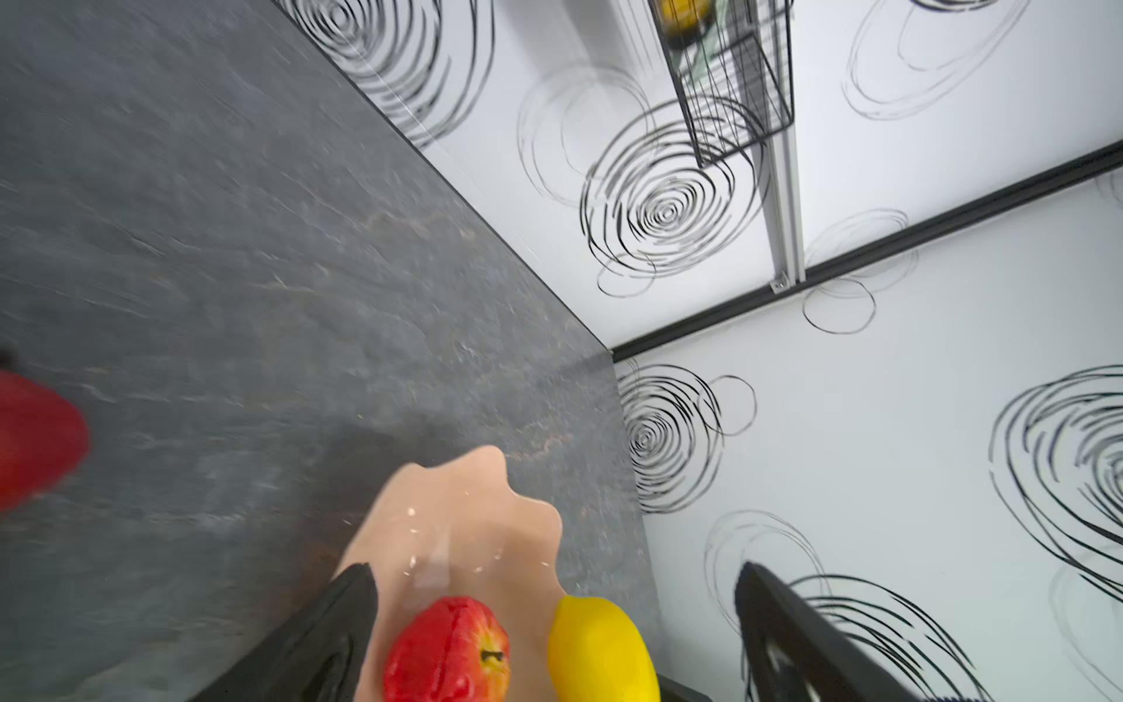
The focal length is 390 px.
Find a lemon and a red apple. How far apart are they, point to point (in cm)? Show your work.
Lemon: pixel (598, 659), depth: about 23.7 cm
Red apple: pixel (450, 654), depth: about 22.5 cm
Difference across the image: about 8.7 cm
Depth difference = 23.7 - 22.5 = 1.2 cm
Distance = sqrt(difference across the image^2 + depth difference^2) = sqrt(8.7^2 + 1.2^2) = 8.8 cm
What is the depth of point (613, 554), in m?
0.604
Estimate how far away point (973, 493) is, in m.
0.593
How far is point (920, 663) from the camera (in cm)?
55.5
